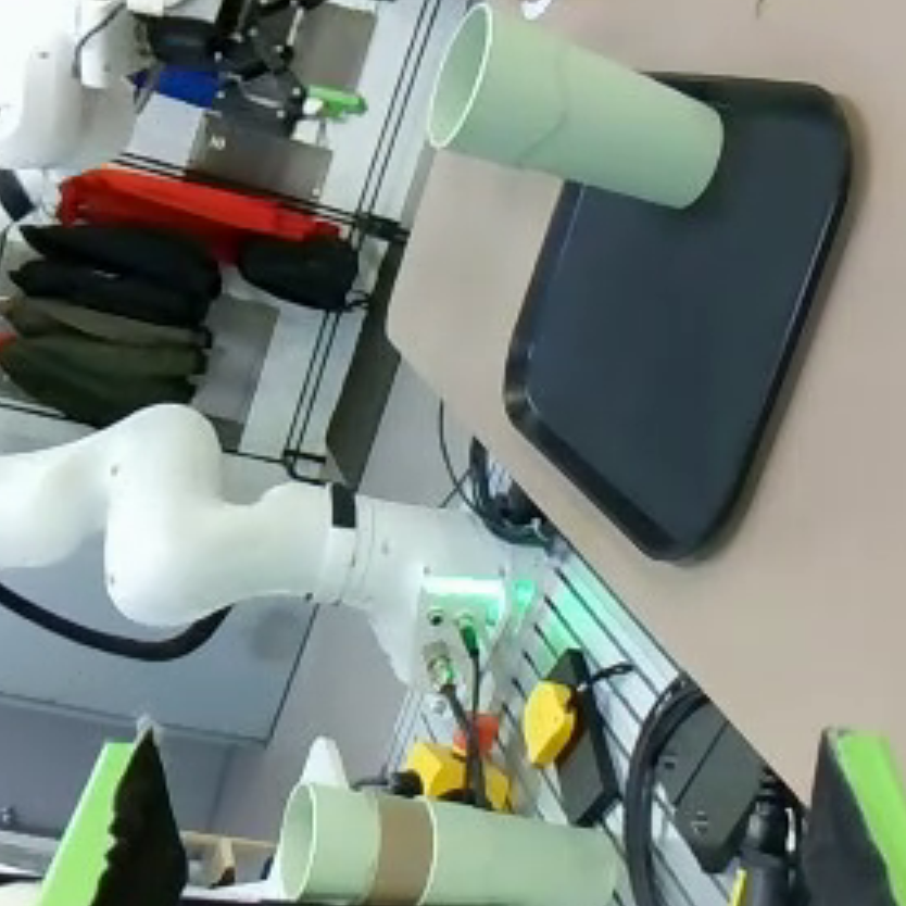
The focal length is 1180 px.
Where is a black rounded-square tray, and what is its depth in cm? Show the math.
Location: (666, 314)
Edge pixels: (599, 506), (747, 82)
Apparent span = √((747 - 599)² + (506 - 82)²) = 449 px
Actual span ≈ 26.5 cm
Distance from the camera = focal length · actual span / apparent span = 1180 · 26.5 / 449 = 69.6 cm
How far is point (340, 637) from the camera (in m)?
4.009
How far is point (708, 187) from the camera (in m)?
0.671
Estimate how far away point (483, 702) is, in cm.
109.2
